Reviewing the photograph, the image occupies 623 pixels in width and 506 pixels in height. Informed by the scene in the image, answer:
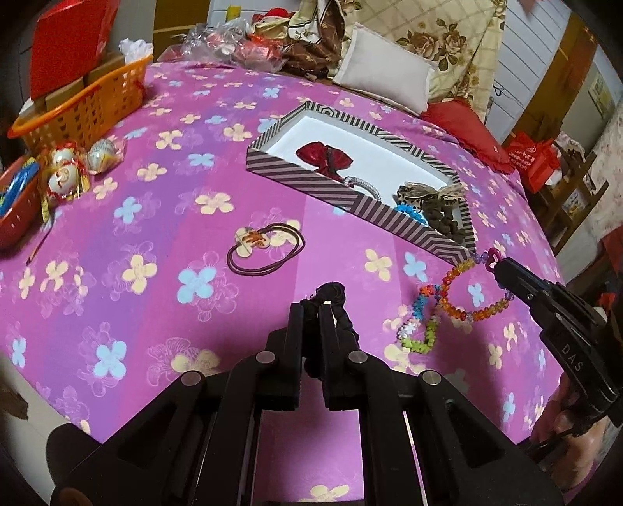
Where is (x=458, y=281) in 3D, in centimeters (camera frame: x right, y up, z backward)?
(20.4, -3.7, -28.0)

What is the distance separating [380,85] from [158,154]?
84.2 cm

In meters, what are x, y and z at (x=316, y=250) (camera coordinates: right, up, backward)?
(0.008, 0.005, -0.252)

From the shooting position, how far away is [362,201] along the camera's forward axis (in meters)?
0.271

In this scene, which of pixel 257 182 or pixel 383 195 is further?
pixel 383 195

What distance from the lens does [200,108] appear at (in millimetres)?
375

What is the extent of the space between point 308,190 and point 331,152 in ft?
0.267

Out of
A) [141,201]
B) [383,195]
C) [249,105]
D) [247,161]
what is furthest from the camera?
[249,105]

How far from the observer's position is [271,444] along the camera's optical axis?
14.1 cm

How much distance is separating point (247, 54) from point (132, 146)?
645 mm

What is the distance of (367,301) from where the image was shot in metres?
0.232

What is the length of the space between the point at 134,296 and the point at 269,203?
7.02 inches

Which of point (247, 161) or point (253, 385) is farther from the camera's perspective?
point (247, 161)

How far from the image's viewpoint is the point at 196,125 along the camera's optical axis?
1.109 ft

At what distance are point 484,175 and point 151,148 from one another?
827 mm

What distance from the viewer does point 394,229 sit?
0.944ft

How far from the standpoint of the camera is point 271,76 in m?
0.567

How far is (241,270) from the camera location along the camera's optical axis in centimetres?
21.8

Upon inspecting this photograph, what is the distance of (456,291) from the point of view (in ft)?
0.887

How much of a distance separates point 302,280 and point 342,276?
4.2 centimetres

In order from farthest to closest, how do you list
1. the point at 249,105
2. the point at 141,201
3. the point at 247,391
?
the point at 249,105 → the point at 141,201 → the point at 247,391

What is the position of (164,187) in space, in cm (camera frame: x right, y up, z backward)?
(-17.8, 8.3, -25.0)
